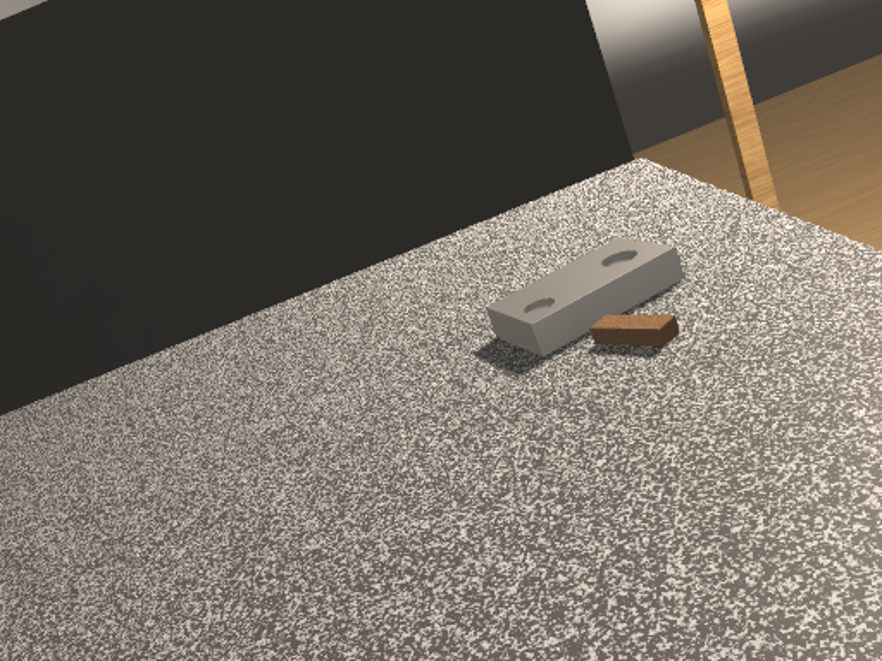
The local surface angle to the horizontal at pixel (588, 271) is 0 degrees.
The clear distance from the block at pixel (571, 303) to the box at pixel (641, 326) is 0.7 inches.
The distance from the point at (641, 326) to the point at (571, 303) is 2.7 inches.
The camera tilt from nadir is 71 degrees.
